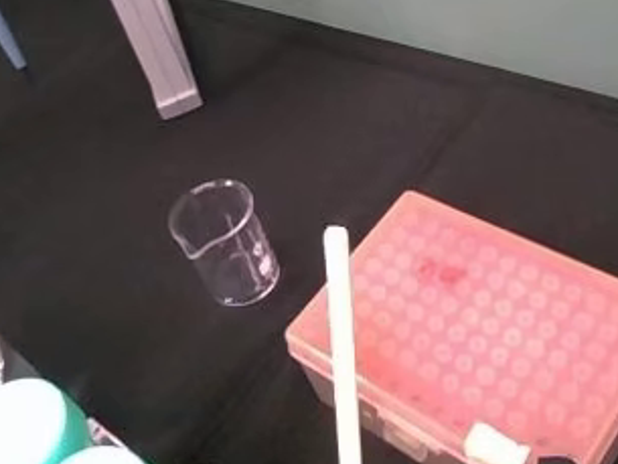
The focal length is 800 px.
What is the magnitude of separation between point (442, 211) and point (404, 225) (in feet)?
0.054

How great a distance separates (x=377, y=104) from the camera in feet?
1.470

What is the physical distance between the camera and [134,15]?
0.445 metres

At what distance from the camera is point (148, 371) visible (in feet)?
1.220

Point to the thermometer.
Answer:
(343, 420)

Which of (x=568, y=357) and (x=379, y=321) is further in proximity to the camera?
(x=379, y=321)

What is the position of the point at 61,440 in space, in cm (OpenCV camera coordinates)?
(-6.5, 5.5, 21.3)

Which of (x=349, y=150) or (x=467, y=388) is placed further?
(x=349, y=150)

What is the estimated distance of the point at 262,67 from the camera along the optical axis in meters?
0.494

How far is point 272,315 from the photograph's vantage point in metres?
0.376

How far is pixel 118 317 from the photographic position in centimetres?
39.7

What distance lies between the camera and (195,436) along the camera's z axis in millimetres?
345

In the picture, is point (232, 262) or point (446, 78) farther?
point (446, 78)

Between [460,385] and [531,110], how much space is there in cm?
19.6

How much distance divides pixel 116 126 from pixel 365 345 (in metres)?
0.268

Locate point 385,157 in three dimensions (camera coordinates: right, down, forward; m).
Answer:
(0.041, -0.040, 0.421)

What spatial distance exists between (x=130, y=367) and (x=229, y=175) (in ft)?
0.399

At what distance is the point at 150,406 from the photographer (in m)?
0.360
